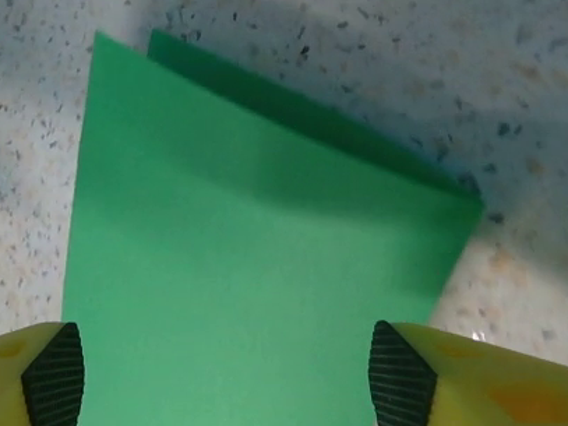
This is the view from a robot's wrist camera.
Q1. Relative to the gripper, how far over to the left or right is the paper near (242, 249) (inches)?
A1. right by 0.2 in

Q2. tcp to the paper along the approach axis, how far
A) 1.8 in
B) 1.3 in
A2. A)

